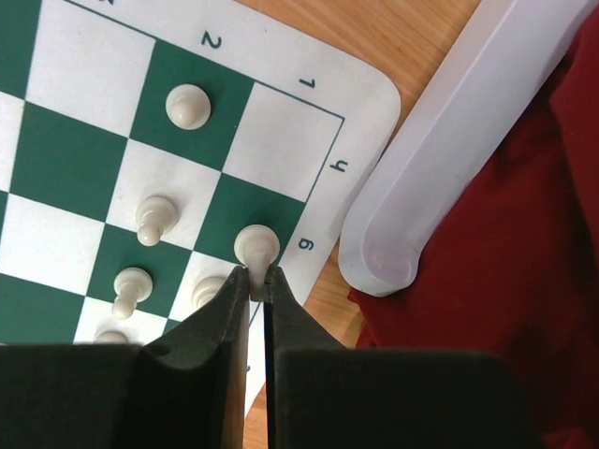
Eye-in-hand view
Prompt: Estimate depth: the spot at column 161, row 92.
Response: 14.2 cm, roughly.

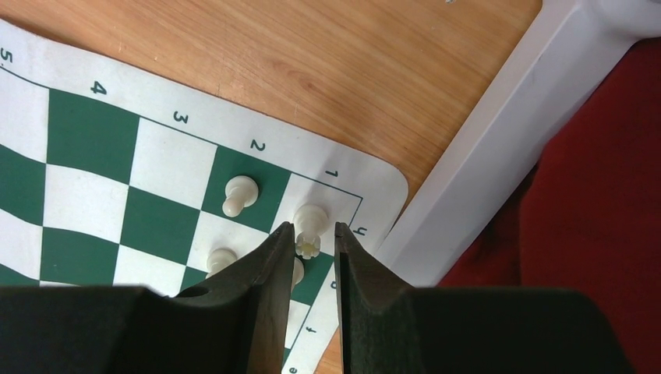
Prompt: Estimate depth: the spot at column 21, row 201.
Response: 16.9 cm, roughly.

